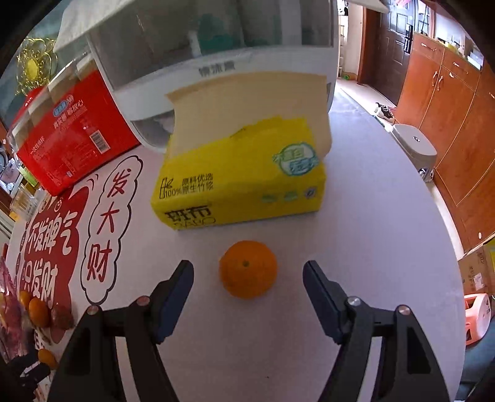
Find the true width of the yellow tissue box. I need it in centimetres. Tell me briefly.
6.8 centimeters or so.
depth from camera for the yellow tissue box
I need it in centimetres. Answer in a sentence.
It's about 12.2 centimeters away.
